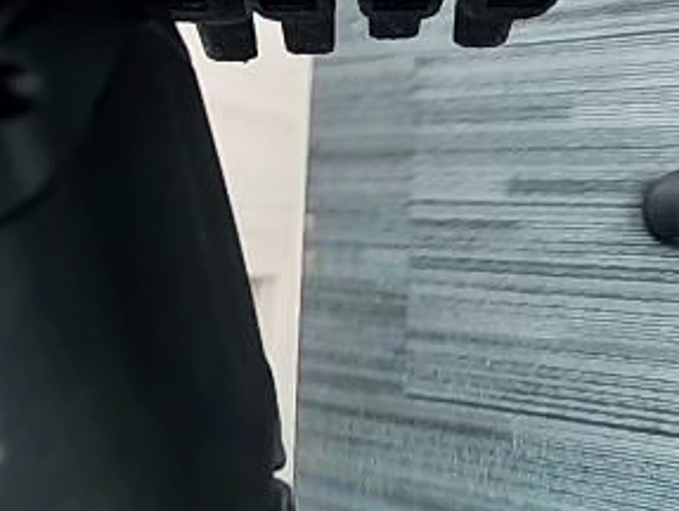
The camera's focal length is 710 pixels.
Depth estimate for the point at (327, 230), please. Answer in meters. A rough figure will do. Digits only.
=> 0.71
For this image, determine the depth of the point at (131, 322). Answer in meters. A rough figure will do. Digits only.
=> 0.06
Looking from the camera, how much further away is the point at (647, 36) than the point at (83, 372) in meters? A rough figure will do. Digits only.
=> 0.50
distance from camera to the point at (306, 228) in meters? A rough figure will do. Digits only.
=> 0.73
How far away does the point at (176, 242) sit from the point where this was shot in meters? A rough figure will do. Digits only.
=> 0.07
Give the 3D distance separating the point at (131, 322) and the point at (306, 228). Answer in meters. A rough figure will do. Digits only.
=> 0.66
